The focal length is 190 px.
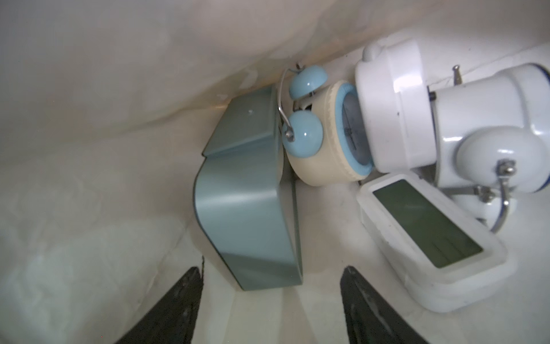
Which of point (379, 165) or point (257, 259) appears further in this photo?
point (379, 165)

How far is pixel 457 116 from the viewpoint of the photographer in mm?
128

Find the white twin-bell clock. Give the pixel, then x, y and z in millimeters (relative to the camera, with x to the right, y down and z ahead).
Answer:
(464, 125), at (126, -27, 126)

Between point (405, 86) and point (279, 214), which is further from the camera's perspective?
point (405, 86)

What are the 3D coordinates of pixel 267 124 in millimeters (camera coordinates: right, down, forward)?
(-2, -25, 115)

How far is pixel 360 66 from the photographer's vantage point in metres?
0.142

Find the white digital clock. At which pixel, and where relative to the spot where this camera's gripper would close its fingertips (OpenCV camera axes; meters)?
(425, 235), offset (0.096, -0.013, 0.026)

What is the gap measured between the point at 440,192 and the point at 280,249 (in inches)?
4.72

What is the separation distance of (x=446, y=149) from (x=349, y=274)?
0.110 meters

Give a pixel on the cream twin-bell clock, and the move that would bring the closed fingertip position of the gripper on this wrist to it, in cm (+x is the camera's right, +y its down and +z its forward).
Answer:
(324, 154), offset (4.1, -6.2, 5.6)

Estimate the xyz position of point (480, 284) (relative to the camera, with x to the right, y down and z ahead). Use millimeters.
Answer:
(109, 56, 101)

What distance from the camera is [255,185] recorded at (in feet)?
0.295

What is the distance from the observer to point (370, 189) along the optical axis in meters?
0.154

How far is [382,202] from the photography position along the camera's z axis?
0.144 meters

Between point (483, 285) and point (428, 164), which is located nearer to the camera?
point (483, 285)

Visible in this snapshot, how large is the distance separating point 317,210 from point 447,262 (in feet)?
0.338

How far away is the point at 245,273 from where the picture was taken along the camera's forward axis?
4.65 inches

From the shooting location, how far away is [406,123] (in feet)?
0.442

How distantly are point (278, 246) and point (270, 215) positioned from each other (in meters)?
0.022

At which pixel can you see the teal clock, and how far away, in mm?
(247, 208), 92 mm

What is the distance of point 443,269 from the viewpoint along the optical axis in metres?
0.106
